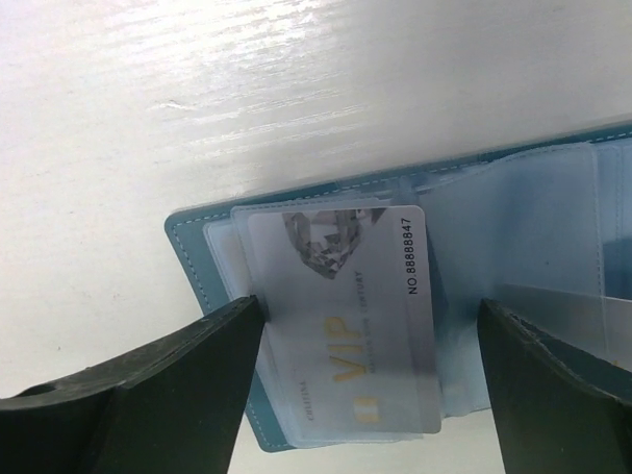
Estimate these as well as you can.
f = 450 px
[request] depth of the credit card located at <336, 260>
[reply] Approximately 137 millimetres.
[request] Give the lateral move that would center the gripper on the credit card located at <336, 260>.
[reply] 10 millimetres left.
